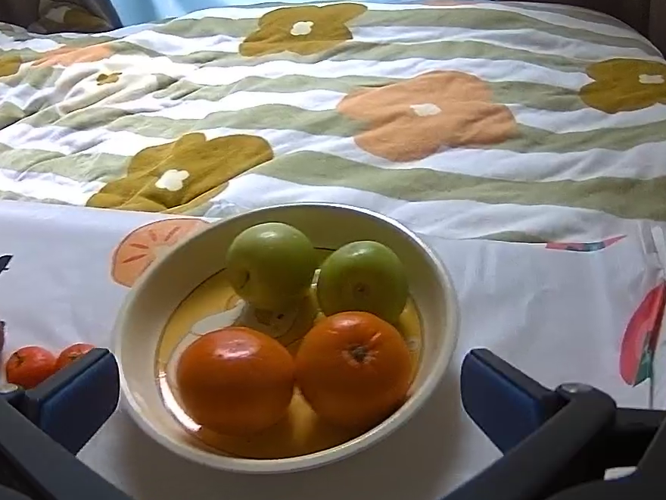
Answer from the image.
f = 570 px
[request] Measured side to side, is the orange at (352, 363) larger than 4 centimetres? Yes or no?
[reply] Yes
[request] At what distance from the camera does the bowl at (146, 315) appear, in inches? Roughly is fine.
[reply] About 14 inches
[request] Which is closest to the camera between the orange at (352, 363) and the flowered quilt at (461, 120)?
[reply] The orange
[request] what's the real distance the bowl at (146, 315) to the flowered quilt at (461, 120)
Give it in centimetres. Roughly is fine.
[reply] About 66 centimetres
